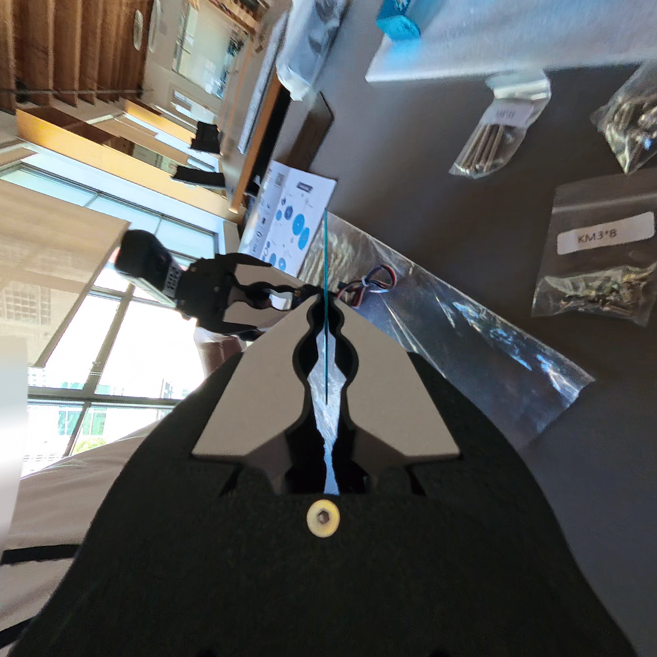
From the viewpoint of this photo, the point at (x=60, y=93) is 4247 mm away.
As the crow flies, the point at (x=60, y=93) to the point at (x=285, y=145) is 6342 mm.
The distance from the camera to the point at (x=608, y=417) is 107 mm.
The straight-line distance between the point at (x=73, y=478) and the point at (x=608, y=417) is 517 mm.
